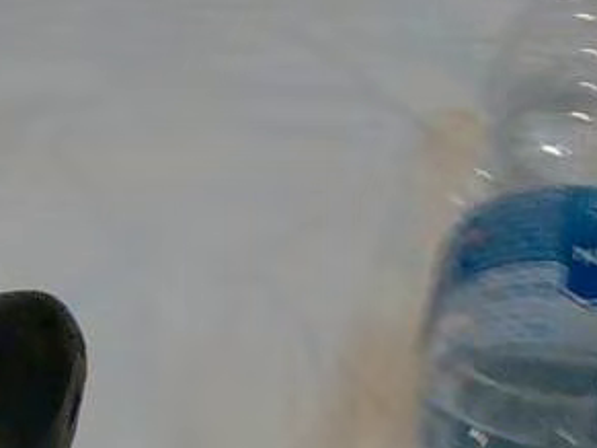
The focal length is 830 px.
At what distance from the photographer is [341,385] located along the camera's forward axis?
0.226 m

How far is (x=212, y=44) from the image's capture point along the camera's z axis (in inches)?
13.93

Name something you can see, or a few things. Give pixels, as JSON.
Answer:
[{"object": "clear plastic water bottle", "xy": [556, 362]}]

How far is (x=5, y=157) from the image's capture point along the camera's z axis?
332 millimetres

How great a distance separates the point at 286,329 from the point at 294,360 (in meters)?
0.011

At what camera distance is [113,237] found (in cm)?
28.7

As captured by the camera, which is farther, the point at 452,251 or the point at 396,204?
the point at 396,204

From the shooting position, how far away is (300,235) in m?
0.268

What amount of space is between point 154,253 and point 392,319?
0.086 metres

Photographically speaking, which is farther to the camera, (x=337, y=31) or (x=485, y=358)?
(x=337, y=31)

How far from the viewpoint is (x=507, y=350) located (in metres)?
0.164

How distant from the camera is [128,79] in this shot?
35.0 centimetres

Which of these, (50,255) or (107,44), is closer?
(50,255)

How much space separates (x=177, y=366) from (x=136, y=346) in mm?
17

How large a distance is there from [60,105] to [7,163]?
3.5cm

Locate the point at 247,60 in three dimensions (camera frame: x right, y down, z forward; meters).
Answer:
(-0.021, -0.064, 0.340)

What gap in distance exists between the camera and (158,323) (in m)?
0.256

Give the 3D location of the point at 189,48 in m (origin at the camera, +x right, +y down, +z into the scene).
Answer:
(-0.046, -0.072, 0.355)
